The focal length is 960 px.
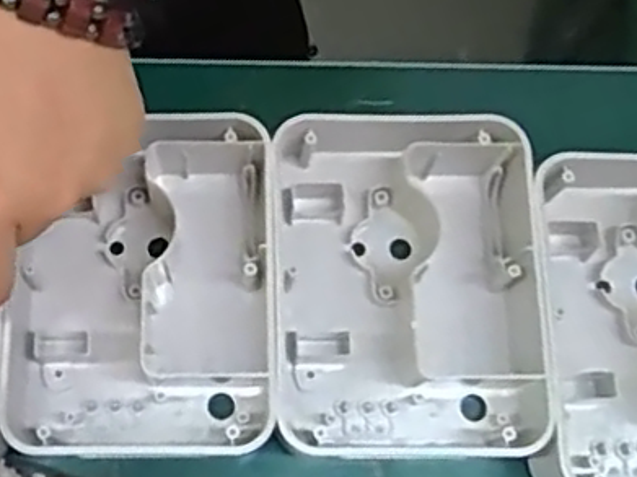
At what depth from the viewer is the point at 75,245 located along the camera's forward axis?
38.3 centimetres

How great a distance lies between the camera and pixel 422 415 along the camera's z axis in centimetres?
38.3

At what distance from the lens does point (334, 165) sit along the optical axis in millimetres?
404

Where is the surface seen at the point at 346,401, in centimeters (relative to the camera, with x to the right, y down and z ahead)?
(1.0, 6.3, 38.1)

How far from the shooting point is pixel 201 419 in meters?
0.38

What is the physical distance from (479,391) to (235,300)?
102 millimetres

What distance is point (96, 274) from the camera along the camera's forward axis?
38.2 centimetres

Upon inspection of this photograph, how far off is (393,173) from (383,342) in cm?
6.9

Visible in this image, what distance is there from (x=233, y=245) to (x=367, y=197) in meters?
0.06

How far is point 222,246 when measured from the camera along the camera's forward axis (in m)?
0.39

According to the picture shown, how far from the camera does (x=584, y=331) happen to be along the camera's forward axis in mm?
400

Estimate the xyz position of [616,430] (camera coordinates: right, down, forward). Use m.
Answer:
(0.114, 0.074, 0.389)

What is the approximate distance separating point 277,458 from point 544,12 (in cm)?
87.6

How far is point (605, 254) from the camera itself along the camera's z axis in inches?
15.85

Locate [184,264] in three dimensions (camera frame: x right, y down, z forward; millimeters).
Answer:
(-55, 10, 389)

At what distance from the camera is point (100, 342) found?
37.2cm
